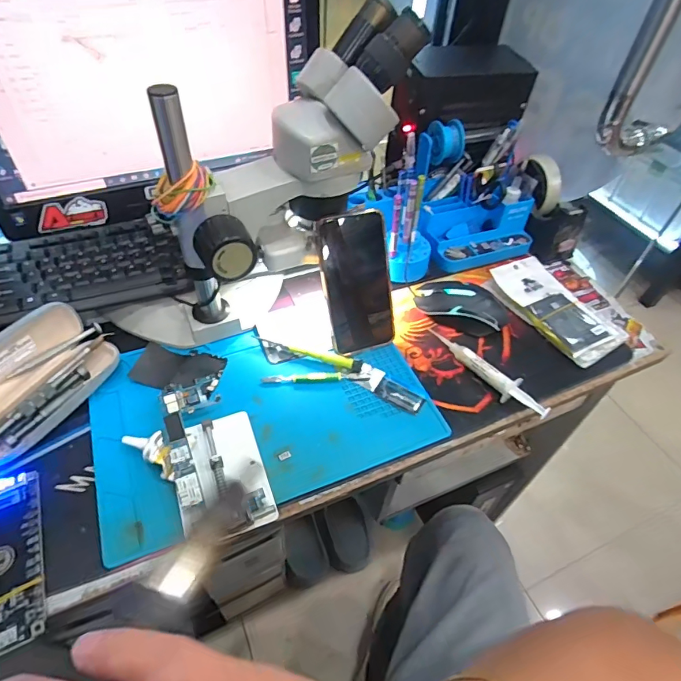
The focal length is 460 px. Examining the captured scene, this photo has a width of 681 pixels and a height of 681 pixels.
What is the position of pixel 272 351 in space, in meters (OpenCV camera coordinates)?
(-0.079, 0.012, 0.532)

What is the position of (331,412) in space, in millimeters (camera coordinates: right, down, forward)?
(-10, 77, 485)

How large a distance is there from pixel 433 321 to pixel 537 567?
907mm

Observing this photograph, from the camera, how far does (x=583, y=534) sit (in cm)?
119.6

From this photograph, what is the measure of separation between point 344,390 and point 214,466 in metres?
0.157

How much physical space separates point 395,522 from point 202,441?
78.7cm

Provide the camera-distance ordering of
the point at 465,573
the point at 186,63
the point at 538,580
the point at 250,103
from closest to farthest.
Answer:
the point at 186,63
the point at 250,103
the point at 465,573
the point at 538,580

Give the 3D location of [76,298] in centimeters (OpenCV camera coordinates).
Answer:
(-29.2, -4.7, 50.4)

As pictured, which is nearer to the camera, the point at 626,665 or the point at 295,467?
the point at 626,665

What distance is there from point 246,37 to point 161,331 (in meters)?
0.329

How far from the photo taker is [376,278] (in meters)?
0.518

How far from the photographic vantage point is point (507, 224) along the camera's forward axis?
651 millimetres

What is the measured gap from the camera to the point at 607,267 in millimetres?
1647

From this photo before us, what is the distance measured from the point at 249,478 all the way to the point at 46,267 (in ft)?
1.135

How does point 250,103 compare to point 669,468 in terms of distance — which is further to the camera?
point 669,468

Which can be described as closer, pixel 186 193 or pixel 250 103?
pixel 186 193

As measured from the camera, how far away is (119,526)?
1.306 feet

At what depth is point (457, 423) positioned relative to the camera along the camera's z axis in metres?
0.487

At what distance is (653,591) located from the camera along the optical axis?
45.19 inches

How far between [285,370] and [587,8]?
614 mm

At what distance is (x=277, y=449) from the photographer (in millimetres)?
455

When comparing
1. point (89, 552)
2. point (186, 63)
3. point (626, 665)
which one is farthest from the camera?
point (186, 63)

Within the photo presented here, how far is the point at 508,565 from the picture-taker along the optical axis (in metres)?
0.591
